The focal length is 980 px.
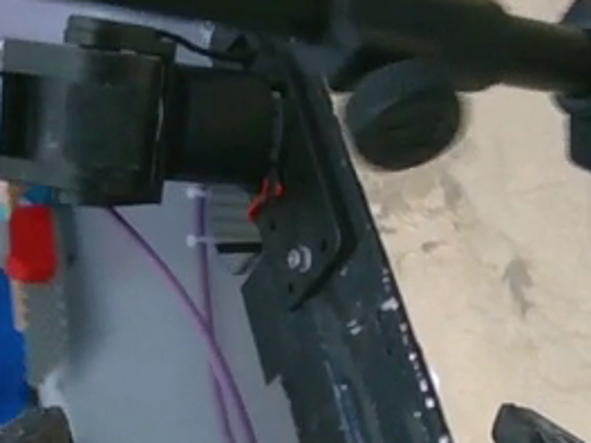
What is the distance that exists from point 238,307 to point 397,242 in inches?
6.41

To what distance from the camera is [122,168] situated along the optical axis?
1.498 feet

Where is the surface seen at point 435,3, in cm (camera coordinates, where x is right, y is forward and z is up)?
(2.5, 17.6, 3.8)

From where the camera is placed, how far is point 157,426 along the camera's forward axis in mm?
698

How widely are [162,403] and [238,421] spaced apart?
12.4 centimetres

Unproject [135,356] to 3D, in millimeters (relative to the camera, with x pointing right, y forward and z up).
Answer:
(-123, 740, -105)

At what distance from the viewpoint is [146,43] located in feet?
1.566

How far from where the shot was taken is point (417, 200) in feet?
1.446

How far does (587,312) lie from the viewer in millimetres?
346

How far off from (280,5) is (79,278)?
735 millimetres

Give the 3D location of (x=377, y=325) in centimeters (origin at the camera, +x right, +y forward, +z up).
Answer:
(3.8, 45.8, -5.0)

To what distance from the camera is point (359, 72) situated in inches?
6.79

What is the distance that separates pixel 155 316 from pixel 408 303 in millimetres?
304

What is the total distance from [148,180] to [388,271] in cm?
12.6

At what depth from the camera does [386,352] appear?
452 millimetres

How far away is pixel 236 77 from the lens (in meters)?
0.517

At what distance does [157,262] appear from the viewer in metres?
0.697
